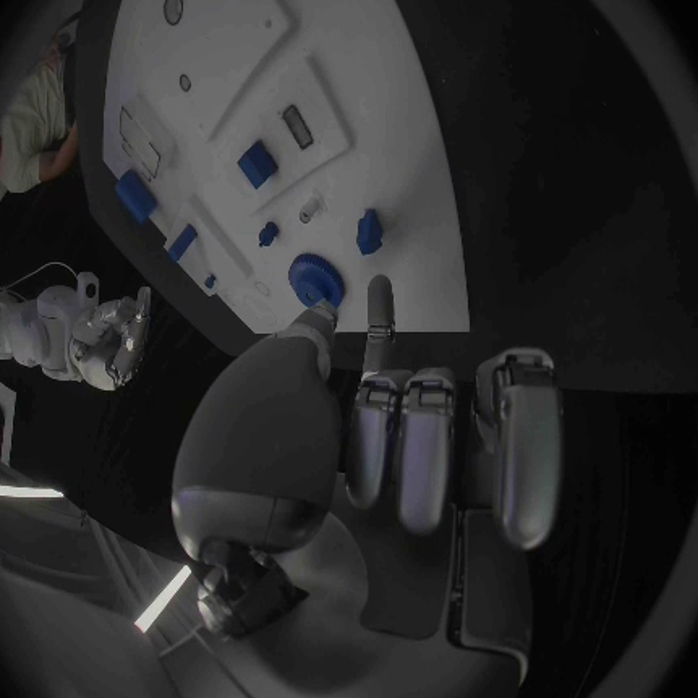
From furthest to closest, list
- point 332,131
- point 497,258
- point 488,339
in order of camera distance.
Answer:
point 488,339
point 497,258
point 332,131

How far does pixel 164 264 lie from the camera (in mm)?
337

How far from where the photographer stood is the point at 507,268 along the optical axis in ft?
0.456

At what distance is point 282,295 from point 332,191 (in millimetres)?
152

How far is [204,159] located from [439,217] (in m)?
0.208

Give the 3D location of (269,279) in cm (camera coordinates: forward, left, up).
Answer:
(25.5, 9.9, 7.0)

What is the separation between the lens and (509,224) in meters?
0.117

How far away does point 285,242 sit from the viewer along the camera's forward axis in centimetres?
19.9

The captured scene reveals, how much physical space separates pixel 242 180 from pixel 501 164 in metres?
0.190

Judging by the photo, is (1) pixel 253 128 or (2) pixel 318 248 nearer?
(1) pixel 253 128

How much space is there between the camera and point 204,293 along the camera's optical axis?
365 mm

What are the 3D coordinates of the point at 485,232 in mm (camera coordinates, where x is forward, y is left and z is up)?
(129, -97, 66)

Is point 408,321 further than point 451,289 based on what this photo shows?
Yes

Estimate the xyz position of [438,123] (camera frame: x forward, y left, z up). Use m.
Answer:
(0.090, -0.050, 0.099)

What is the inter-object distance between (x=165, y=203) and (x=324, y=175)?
235mm

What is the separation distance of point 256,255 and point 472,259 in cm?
21.9

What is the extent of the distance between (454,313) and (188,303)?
1.830ft

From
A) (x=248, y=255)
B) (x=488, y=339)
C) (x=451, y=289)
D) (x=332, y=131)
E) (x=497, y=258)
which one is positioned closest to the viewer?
(x=332, y=131)

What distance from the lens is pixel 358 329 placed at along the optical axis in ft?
0.882

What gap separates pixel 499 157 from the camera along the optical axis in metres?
0.092

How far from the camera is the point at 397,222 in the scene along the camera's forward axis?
14.8cm

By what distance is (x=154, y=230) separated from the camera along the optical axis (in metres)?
0.259

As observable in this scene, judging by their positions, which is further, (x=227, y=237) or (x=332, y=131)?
(x=227, y=237)
